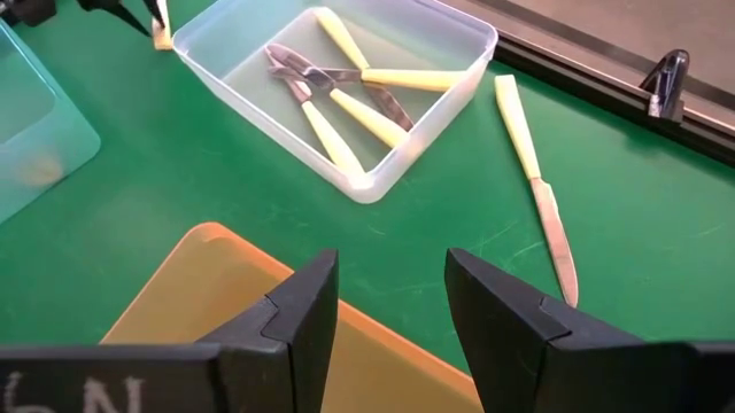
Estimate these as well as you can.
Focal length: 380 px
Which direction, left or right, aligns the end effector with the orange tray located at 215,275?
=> Left
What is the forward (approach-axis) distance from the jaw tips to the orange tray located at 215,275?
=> 17.9 centimeters
